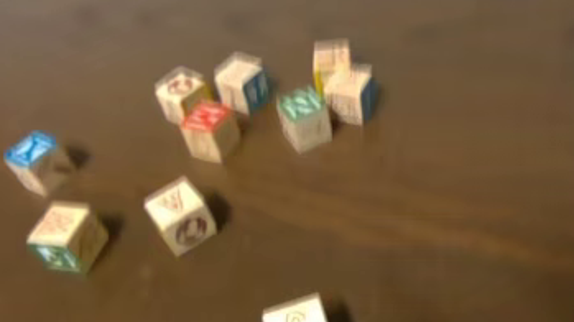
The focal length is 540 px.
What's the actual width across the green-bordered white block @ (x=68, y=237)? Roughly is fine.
41 mm
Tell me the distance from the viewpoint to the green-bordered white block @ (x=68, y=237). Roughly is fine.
325 mm
